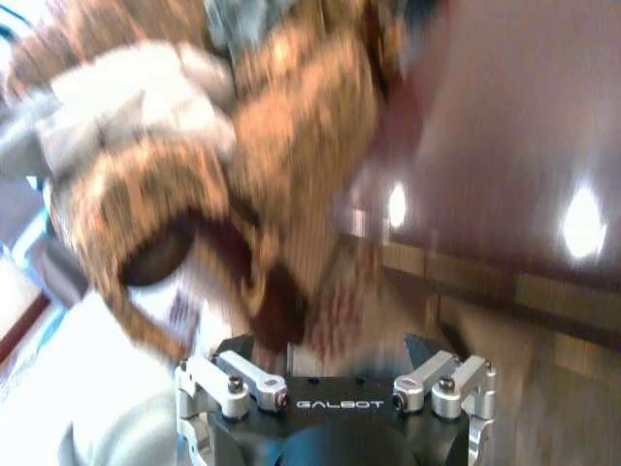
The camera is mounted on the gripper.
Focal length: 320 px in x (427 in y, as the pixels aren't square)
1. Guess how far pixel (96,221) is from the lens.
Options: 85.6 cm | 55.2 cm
55.2 cm
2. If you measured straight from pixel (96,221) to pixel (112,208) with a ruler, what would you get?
3.1 cm.
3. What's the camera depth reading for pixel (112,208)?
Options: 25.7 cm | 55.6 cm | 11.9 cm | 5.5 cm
55.6 cm
